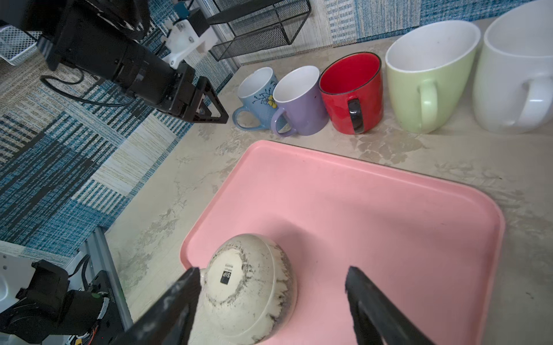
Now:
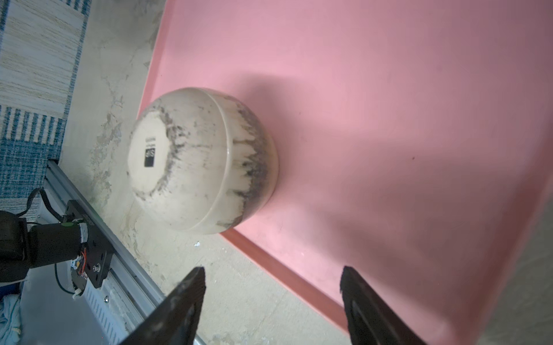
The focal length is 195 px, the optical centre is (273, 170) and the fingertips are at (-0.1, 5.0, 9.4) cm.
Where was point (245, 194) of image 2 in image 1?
[275, 319]
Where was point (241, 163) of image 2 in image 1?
[278, 296]
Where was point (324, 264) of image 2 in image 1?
out of view
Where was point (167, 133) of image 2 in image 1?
[242, 267]
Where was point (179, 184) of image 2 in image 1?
[241, 302]
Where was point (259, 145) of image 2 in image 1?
[289, 284]
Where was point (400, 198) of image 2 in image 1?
out of view
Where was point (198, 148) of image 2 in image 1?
[257, 281]
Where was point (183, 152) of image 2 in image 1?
[249, 282]
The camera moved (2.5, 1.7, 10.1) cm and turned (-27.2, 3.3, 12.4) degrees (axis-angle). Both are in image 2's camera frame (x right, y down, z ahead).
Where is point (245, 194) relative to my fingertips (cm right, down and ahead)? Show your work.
Same point in image 1: (275, 319)
Lens distortion: small
Corrected for the turn = (275, 319) rotated by (27.2, -3.3, -12.4) degrees = (281, 204)
Shift in x = 281 − 245 = 36 px
Pixels from centre = 281 − 273 = 8 px
Depth = (focal length × move right − pixels from centre × move ahead) ÷ shift = (195 × 2.5 − 8 × 10.1) ÷ 36 = (487.5 − 80.8) ÷ 36 = 406.7 ÷ 36 = 11.3 cm
Right of the camera = (x − centre x) × depth ÷ focal length = (245 − 273) × 11.3 ÷ 195 = -1.6 cm
Down from the camera = (y − centre y) × depth ÷ focal length = (194 − 170) × 11.3 ÷ 195 = 1.4 cm
Offset = (right, down, depth) − fingertips = (-1.6, 1.4, 11.3) − (-0.1, 5.0, 9.4) = (-1.5, -3.6, 1.9) cm
Between the fingers? no
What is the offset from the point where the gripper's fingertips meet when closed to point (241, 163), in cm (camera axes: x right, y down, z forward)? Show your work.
Same point in image 1: (278, 296)
Lens distortion: small
Corrected for the turn = (278, 296) rotated by (27.2, -3.3, -12.4) degrees = (280, 188)
Shift in x = 280 − 241 = 39 px
Pixels from centre = 280 − 273 = 7 px
Depth = (focal length × move right − pixels from centre × move ahead) ÷ shift = (195 × 2.5 − 7 × 10.1) ÷ 39 = (487.5 − 70.7) ÷ 39 = 416.8 ÷ 39 = 10.7 cm
Right of the camera = (x − centre x) × depth ÷ focal length = (241 − 273) × 10.7 ÷ 195 = -1.8 cm
Down from the camera = (y − centre y) × depth ÷ focal length = (163 − 170) × 10.7 ÷ 195 = -0.4 cm
Offset = (right, down, depth) − fingertips = (-1.8, -0.4, 10.7) − (-0.1, 5.0, 9.4) = (-1.7, -5.4, 1.3) cm
Between the fingers? no
